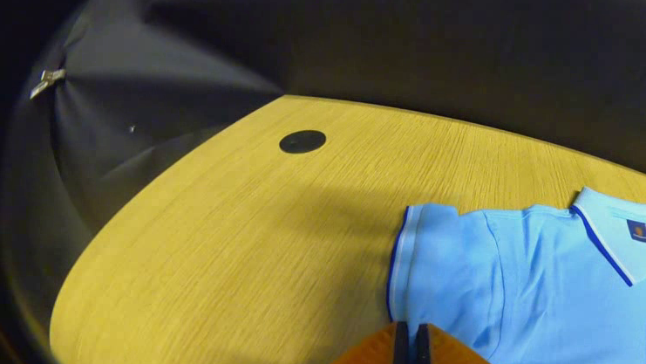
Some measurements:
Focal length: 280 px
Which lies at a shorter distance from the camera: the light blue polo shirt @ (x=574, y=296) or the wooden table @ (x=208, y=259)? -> the light blue polo shirt
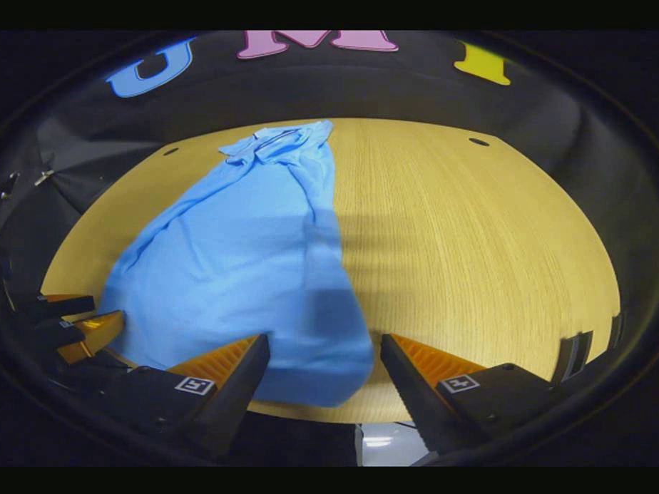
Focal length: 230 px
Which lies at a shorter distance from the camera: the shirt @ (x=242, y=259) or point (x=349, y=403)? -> point (x=349, y=403)
